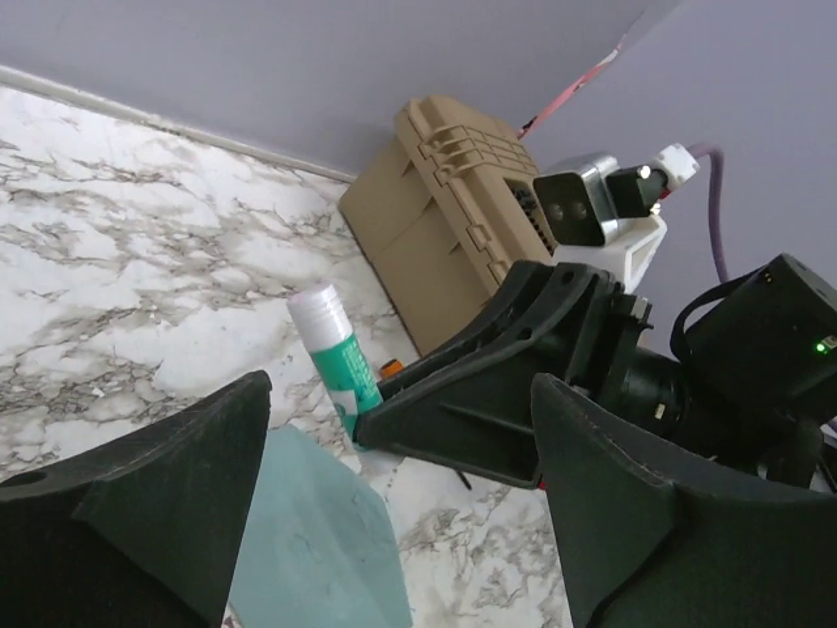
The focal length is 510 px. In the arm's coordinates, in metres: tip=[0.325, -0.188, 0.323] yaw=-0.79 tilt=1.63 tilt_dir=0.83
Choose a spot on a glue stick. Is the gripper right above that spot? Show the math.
Glue stick: pixel (318, 314)
Going straight down, the gripper lands at: (68, 611)
Offset right in the picture ≈ -0.012 m (measured in the arm's xy plane; from this camera angle, the point appears right of the landing spot)
Offset up in the picture ≈ 0.044 m
Picture right, in the arm's axes = (cos(yaw), sin(yaw)) = (cos(-0.79), sin(-0.79)) = (0.704, -0.710)
Picture up, in the arm's axes = (-sin(yaw), cos(yaw)) = (0.710, 0.704)
Move = offset right · picture right + offset up · picture up = -0.012 · (0.704, -0.710) + 0.044 · (0.710, 0.704) = (0.023, 0.039) m
Goal = tip + move = (0.325, -0.188) + (0.023, 0.039) = (0.348, -0.149) m
Distance to move = √(0.023² + 0.039²) = 0.045 m
Lined up (within 0.02 m)? 0.045 ≥ 0.02, so no
